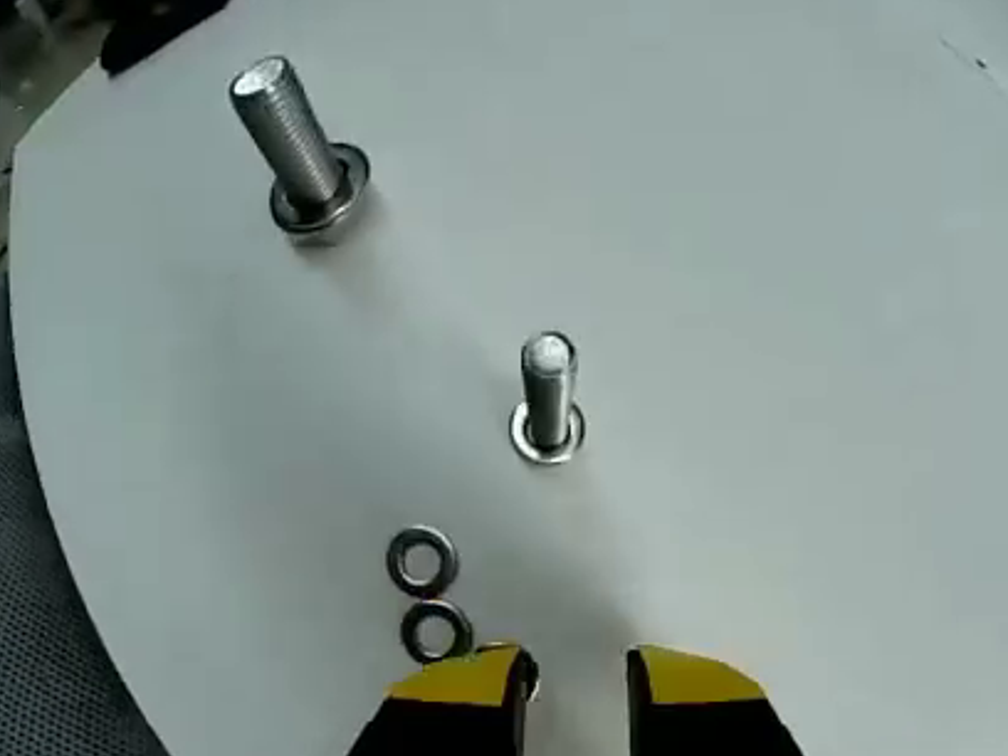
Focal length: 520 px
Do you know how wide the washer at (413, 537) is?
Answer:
20 mm
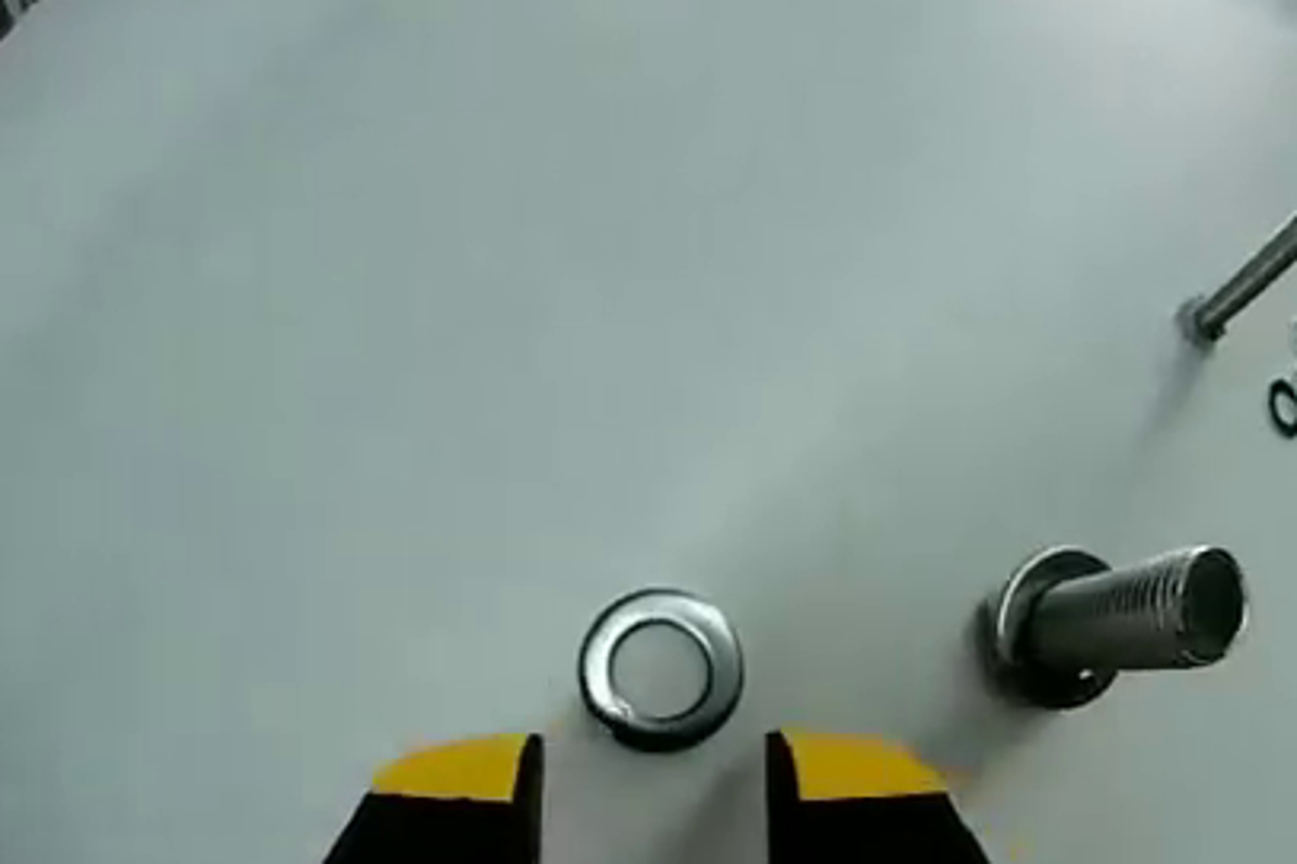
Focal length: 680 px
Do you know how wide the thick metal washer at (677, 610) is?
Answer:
36 mm
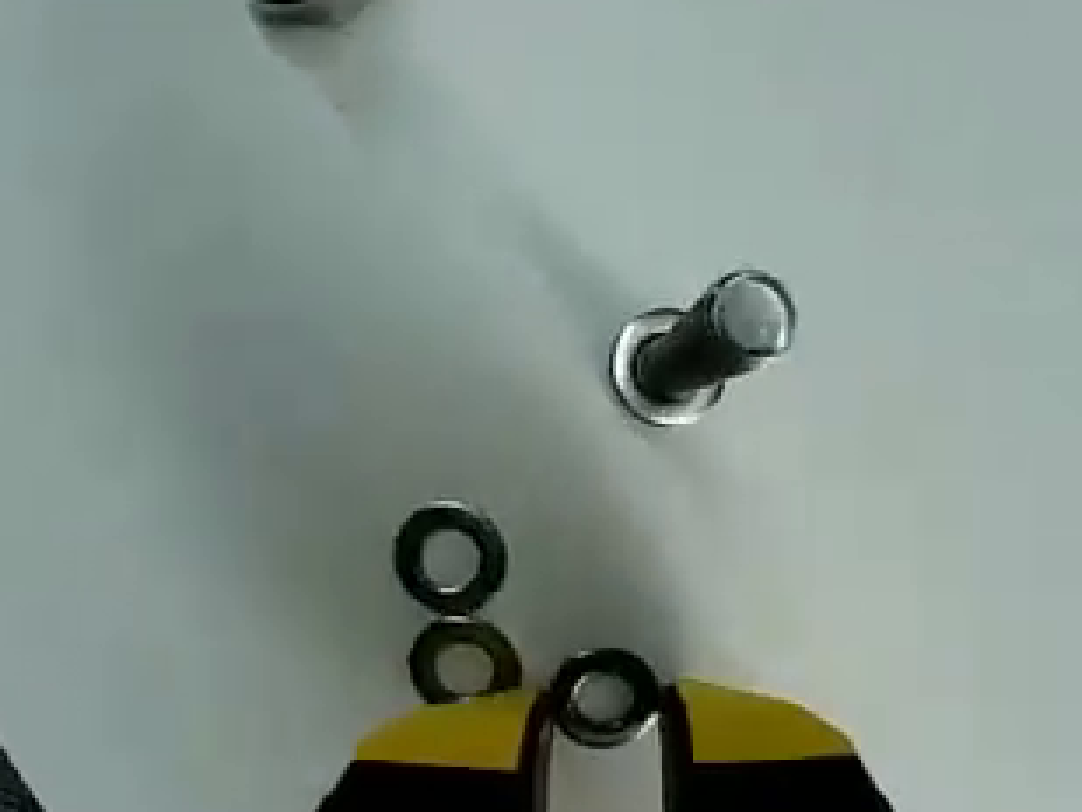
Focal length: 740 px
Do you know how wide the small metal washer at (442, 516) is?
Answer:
19 mm
